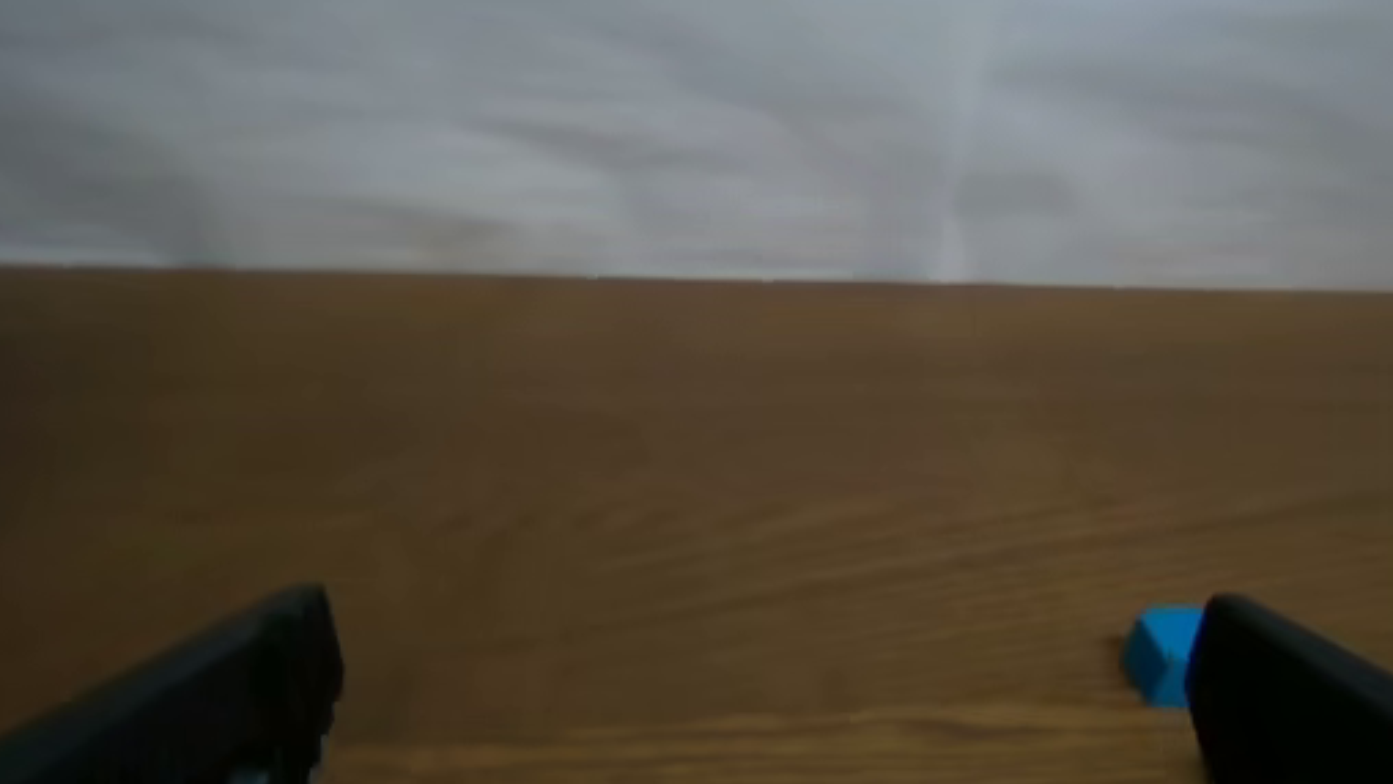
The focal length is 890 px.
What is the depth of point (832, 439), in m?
0.501
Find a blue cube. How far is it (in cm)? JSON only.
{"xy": [1164, 653], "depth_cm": 34.9}
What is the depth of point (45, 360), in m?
0.500
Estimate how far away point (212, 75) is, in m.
0.557
